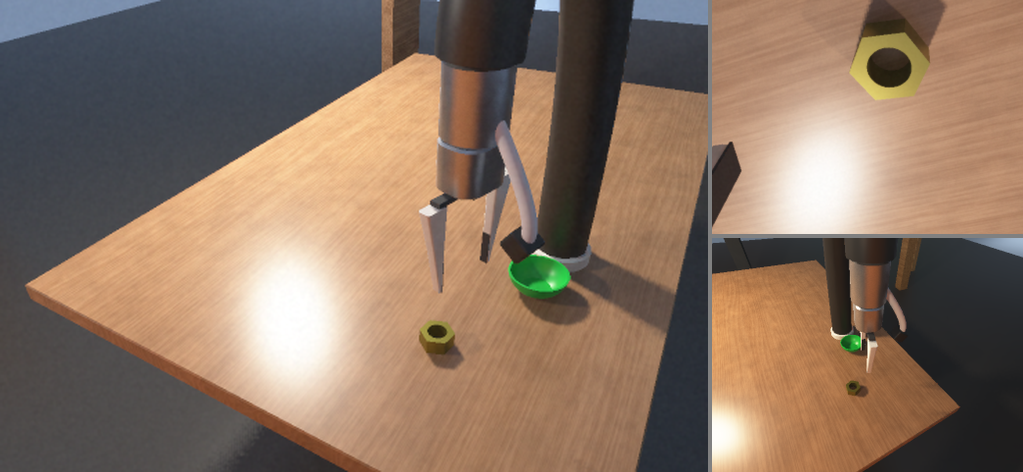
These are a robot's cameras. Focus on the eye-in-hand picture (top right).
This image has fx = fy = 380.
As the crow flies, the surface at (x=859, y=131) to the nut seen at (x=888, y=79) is 2.1 inches.
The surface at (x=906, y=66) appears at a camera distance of 8.7 inches.
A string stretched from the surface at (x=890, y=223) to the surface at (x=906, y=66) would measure 5.7 inches.
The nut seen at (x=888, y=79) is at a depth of 8.6 inches.
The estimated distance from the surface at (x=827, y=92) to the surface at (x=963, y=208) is 5.5 inches.
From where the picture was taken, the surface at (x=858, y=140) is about 10.3 inches away.
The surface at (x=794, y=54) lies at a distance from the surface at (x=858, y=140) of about 2.8 inches.
